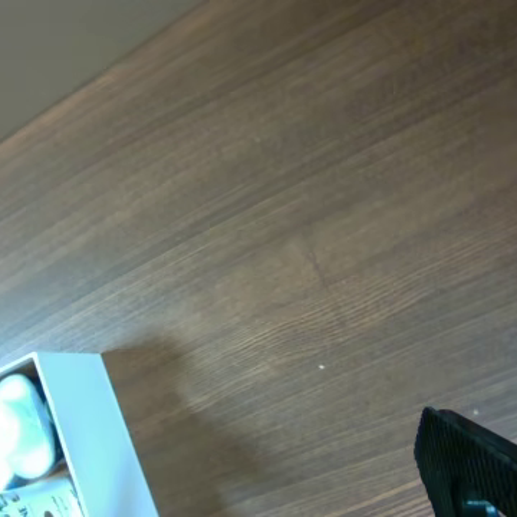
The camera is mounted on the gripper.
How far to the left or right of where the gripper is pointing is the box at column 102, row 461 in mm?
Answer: 85mm to the left
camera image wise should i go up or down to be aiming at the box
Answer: down
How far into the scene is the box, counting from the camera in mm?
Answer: 375mm
